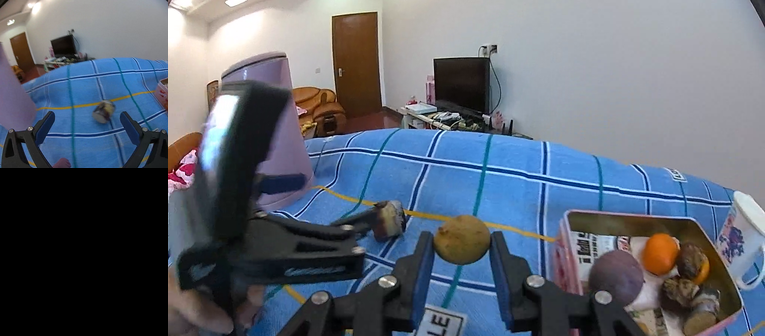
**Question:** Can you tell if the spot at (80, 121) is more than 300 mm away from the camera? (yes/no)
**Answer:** No

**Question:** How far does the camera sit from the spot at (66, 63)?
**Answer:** ~1503 mm

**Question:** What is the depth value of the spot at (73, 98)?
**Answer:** ~201 mm

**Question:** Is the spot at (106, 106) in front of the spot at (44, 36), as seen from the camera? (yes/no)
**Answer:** Yes

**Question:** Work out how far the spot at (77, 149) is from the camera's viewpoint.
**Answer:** ~105 mm

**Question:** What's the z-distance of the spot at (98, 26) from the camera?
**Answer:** ~1076 mm

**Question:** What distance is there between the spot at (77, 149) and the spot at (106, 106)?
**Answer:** ~99 mm

